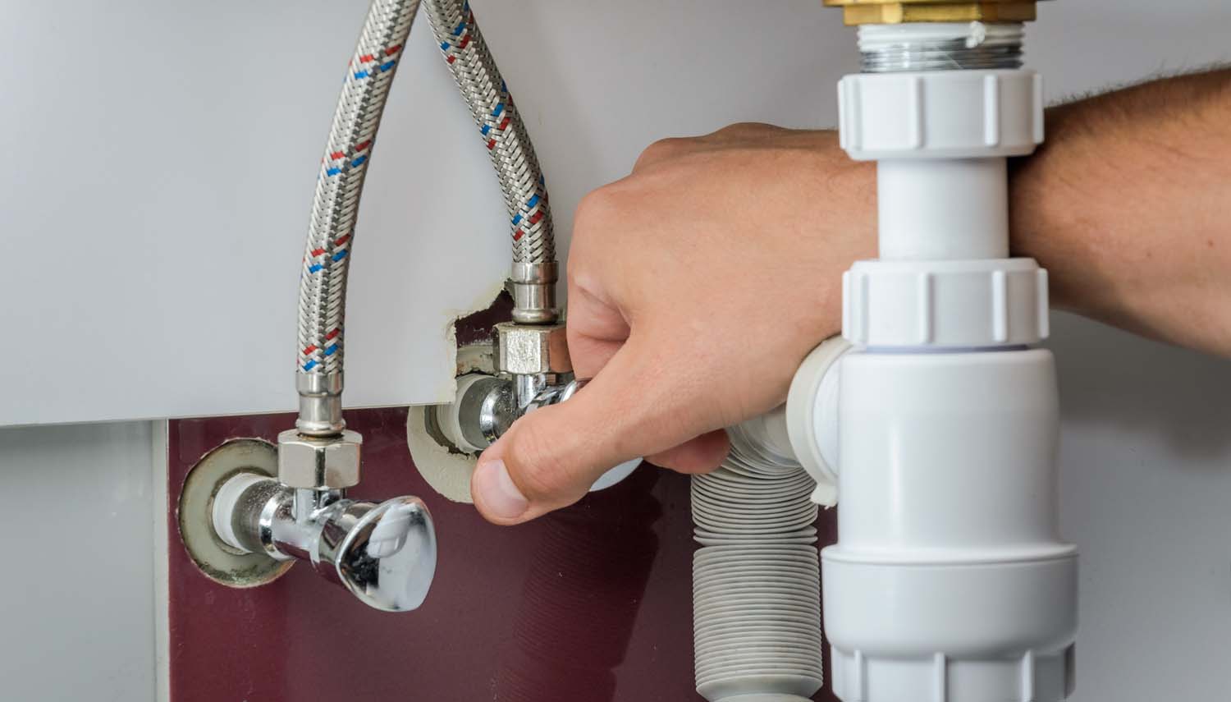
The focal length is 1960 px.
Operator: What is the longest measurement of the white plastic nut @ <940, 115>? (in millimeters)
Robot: close to 46 millimeters
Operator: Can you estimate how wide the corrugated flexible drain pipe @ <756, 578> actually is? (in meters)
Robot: Looks like 0.041 meters.
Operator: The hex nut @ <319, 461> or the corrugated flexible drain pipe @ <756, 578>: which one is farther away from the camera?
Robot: Farther: the corrugated flexible drain pipe
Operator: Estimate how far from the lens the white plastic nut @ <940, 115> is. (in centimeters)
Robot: 45.2 centimeters from the camera.
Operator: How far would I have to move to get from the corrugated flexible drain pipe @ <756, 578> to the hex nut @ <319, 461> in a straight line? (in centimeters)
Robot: Roughly 16.4 centimeters in a straight line.
